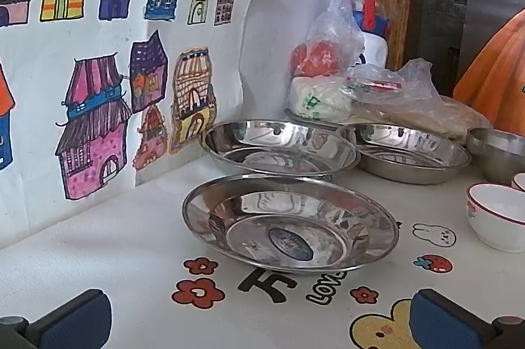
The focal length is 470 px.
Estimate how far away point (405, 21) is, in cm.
77.1
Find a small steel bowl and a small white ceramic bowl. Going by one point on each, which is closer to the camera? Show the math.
Small steel bowl: pixel (277, 223), depth ≈ 38.1 cm
Small white ceramic bowl: pixel (501, 218), depth ≈ 34.4 cm
Depths: 34.4 < 38.1
Answer: small white ceramic bowl
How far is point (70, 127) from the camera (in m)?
0.329
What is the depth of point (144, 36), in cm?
37.2
